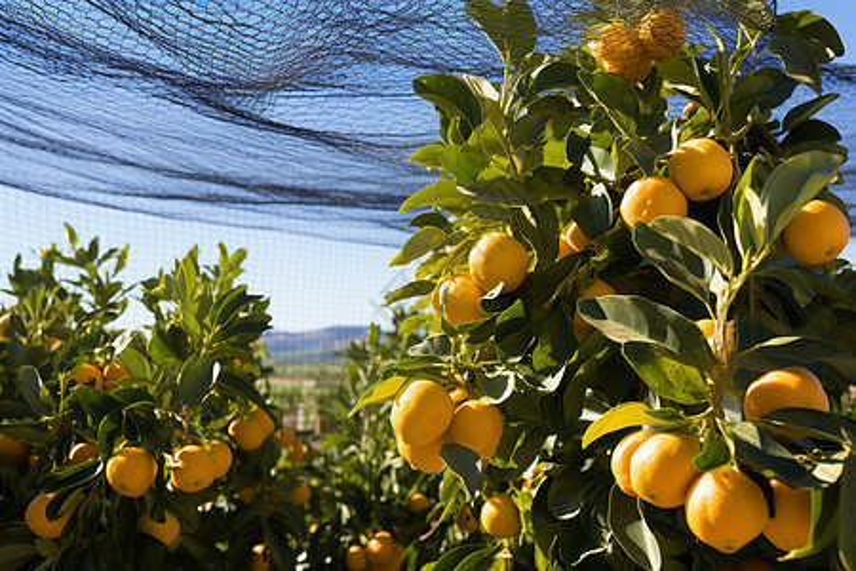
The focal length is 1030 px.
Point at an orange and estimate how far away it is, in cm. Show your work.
Pixel: (725, 509)
Edge pixels: (706, 472), (744, 545)
Size in the image = sqrt((744 - 706)**2 + (545 - 472)**2) = 82 px
Physical size ~ 7.0 cm
Depth = focal length * physical size / size in the image = 1030 * 7.0 / 82 = 87.9 cm
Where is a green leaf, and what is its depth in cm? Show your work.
Pixel: (647, 326)
Edge pixels: (579, 301), (716, 360)
Size in the image = sqrt((716 - 579)**2 + (360 - 301)**2) = 149 px
Physical size ~ 13.8 cm
Depth = focal length * physical size / size in the image = 1030 * 13.8 / 149 = 95.4 cm
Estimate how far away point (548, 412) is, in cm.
115.7
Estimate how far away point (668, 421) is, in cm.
92.0
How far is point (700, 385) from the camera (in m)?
0.946
